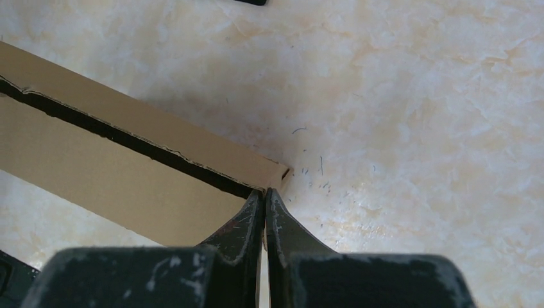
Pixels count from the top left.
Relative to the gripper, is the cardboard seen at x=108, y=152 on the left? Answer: yep
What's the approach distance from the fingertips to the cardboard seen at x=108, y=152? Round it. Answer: 4 centimetres or so.
